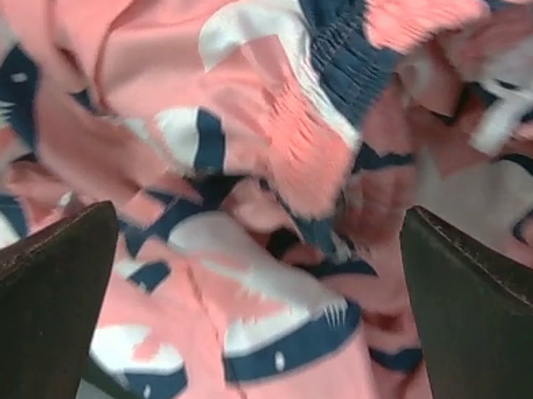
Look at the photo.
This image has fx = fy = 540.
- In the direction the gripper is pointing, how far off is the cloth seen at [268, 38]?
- approximately 1.3 inches
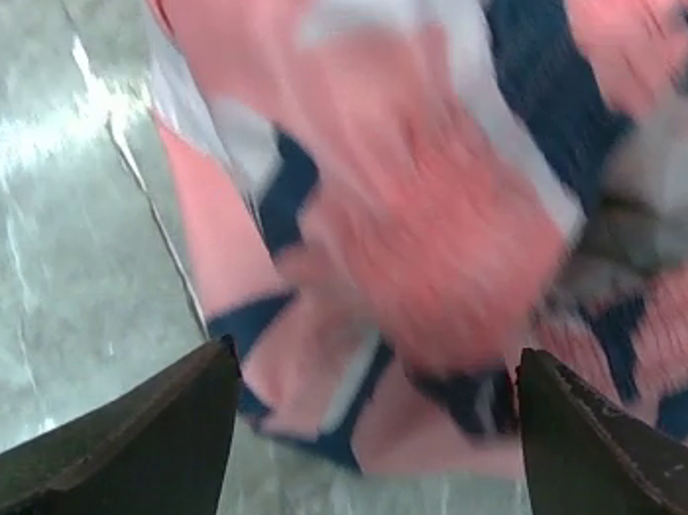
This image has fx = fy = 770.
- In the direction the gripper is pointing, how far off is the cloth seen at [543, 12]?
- approximately 1.4 inches
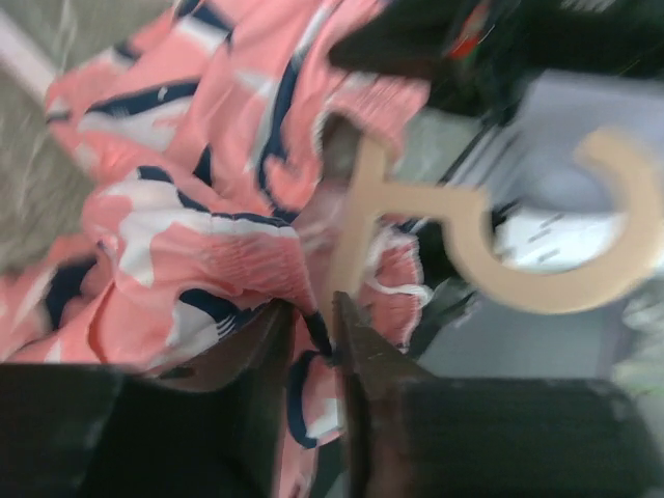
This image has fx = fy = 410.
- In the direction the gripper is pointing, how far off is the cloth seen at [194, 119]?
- approximately 5.4 inches
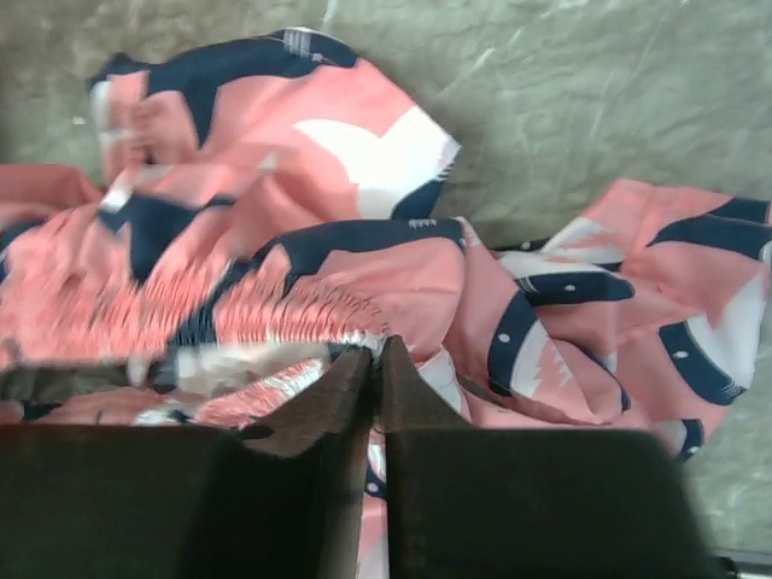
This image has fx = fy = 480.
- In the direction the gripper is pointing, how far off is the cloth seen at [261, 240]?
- approximately 2.0 inches
